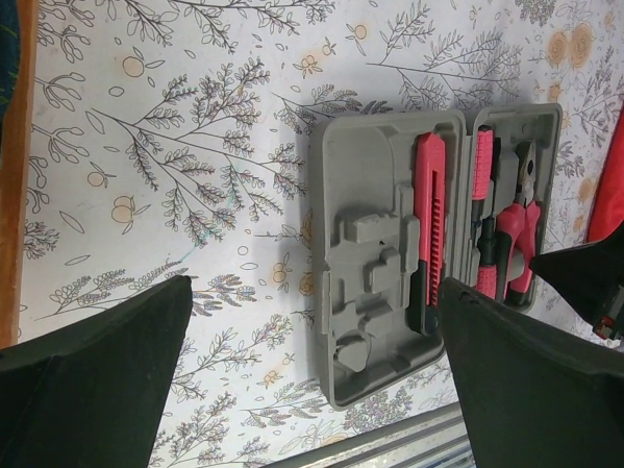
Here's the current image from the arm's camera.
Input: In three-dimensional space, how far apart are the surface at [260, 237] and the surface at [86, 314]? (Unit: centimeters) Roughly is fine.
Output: 10 cm
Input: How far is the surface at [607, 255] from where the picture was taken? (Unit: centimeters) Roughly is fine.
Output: 29 cm
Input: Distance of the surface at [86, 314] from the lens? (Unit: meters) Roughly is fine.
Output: 0.20 m
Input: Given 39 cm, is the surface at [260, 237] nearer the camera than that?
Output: Yes
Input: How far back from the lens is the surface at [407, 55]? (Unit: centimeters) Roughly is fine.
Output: 27 cm
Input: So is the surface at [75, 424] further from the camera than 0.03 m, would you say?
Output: Yes
